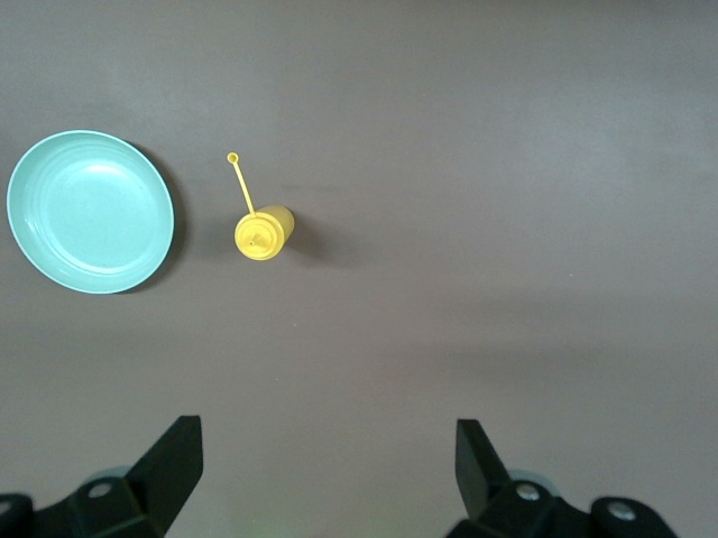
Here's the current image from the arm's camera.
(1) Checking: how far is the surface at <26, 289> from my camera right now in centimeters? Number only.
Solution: 56.7
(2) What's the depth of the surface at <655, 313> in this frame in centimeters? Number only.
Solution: 60.0
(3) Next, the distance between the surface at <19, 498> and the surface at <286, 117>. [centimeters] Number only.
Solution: 49.8
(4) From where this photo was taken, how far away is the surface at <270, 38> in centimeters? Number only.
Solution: 51.6
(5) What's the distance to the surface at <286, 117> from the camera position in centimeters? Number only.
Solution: 53.4
